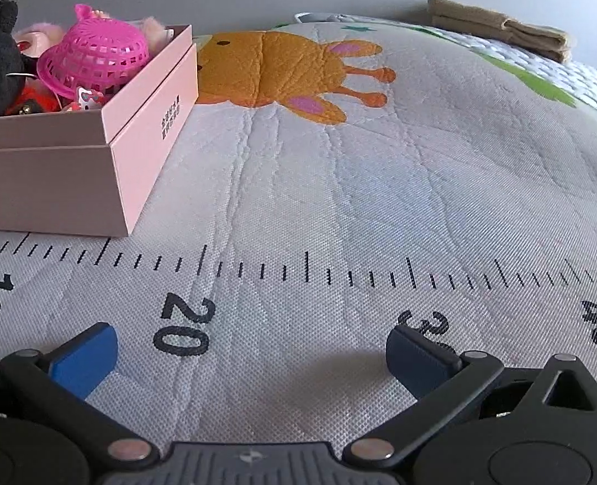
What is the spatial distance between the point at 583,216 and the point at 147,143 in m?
0.283

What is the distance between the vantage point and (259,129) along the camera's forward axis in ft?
0.956

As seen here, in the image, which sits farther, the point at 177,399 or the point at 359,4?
the point at 359,4

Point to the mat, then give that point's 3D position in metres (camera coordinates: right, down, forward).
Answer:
(355,168), at (0.036, -0.046, 0.257)

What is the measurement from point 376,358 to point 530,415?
0.088 m

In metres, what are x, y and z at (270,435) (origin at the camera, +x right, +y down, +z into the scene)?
(-0.008, 0.061, 0.120)

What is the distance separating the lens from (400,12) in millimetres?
994

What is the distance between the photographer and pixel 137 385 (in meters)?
0.127

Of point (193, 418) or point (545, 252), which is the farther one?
point (545, 252)

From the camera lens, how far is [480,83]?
36.7 centimetres

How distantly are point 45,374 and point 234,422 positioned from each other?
0.068 meters

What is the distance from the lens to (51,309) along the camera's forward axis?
0.147 meters

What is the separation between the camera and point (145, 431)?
0.114 meters

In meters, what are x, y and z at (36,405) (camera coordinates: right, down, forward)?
(-0.046, 0.030, 0.060)

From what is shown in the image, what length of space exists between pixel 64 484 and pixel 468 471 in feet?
0.188

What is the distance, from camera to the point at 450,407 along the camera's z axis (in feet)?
0.224

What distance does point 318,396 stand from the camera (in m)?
0.133

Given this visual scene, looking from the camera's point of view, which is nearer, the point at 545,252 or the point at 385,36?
the point at 545,252

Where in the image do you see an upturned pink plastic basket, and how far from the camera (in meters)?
[95,56], 0.184 meters
